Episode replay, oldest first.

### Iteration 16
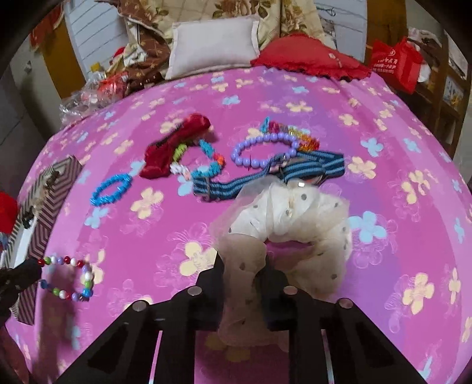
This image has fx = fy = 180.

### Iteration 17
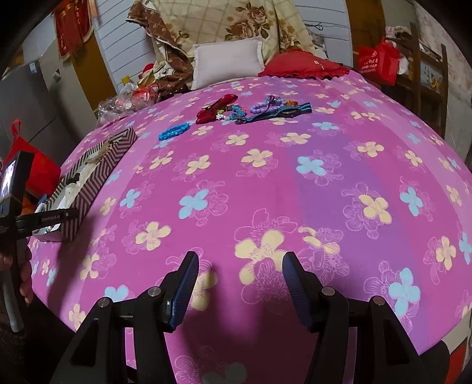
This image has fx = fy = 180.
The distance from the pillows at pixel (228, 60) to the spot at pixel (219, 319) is 1.086 m.

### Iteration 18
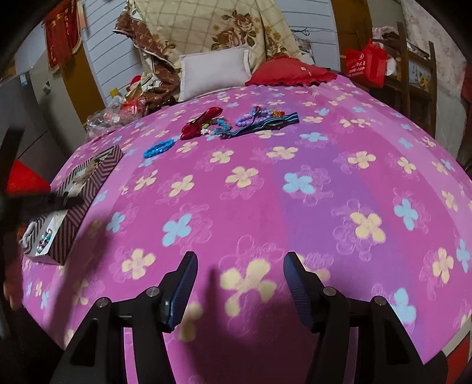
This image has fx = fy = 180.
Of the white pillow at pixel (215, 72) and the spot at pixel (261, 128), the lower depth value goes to the spot at pixel (261, 128).
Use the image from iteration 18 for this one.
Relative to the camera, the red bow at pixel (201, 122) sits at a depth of 0.361 m.
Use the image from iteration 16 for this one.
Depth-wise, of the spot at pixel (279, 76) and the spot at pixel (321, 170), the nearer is the spot at pixel (321, 170).

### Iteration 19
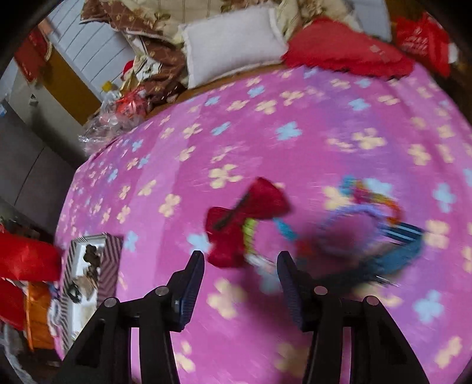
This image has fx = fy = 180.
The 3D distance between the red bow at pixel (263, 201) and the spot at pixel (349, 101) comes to 0.265 m.
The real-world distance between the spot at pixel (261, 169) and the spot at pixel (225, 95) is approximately 0.274 m.
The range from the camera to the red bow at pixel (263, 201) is 0.176 m.
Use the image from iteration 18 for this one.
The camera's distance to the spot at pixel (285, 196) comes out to 0.188 m.
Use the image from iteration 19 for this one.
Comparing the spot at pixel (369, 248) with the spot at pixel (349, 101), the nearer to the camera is the spot at pixel (369, 248).
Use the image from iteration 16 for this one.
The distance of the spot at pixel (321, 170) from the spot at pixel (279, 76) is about 0.370 m.
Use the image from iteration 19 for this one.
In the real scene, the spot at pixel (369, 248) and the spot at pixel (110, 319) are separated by 0.205 m, point to point.
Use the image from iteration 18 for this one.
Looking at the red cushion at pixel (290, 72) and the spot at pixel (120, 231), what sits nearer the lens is the spot at pixel (120, 231).
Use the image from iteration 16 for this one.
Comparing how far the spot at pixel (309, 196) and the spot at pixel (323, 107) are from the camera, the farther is the spot at pixel (323, 107).
